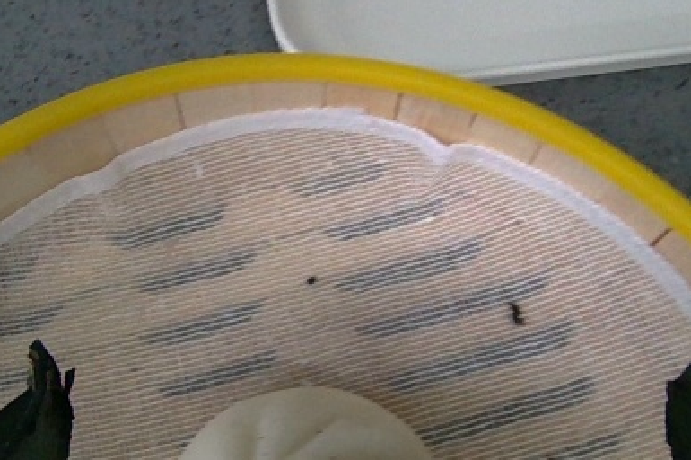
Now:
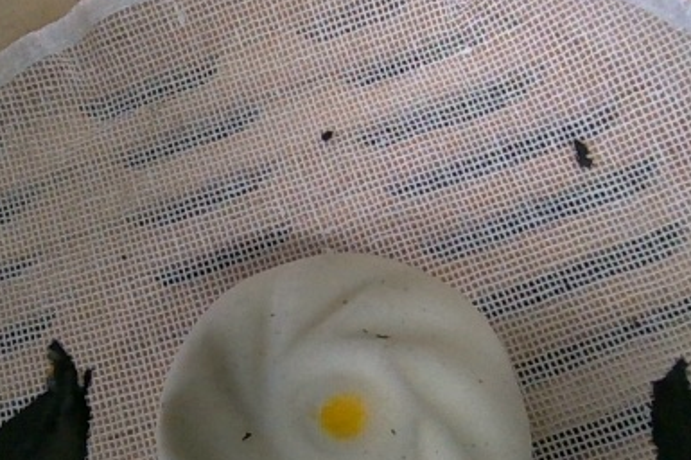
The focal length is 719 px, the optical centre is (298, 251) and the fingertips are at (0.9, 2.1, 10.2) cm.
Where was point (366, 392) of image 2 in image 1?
out of view
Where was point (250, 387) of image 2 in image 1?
out of view
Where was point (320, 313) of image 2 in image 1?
[298, 440]
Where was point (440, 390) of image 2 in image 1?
out of view
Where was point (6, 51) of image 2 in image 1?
[53, 190]
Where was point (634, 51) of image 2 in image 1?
[560, 236]
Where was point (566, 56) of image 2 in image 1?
[509, 232]
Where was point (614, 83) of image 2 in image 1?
[545, 259]
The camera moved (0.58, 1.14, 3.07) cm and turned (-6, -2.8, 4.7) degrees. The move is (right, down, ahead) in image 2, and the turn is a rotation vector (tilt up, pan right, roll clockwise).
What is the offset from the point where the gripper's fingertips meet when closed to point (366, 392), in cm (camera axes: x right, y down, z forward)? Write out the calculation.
In image 1: out of view, so can't triangulate
Depth ~ 9.5 cm
Right of the camera = (x - centre x) * depth / focal length = (366 - 298) * 9.5 / 719 = 0.9 cm
Down from the camera = (y - centre y) * depth / focal length = (392 - 251) * 9.5 / 719 = 1.9 cm
From the fingertips = (right, down, depth) - fingertips = (0.9, 1.9, 9.5) - (0.9, 2.1, 10.2) = (0.0, -0.2, -0.7) cm
Between the fingers? yes
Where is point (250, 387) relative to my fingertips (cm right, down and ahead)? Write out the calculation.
In image 1: out of view, so can't triangulate
Depth ~ 10.0 cm
Right of the camera = (x - centre x) * depth / focal length = (250 - 298) * 10.0 / 719 = -0.7 cm
Down from the camera = (y - centre y) * depth / focal length = (387 - 251) * 10.0 / 719 = 1.9 cm
From the fingertips = (right, down, depth) - fingertips = (-0.7, 1.9, 10.0) - (0.9, 2.1, 10.2) = (-1.6, -0.2, -0.2) cm
Between the fingers? yes
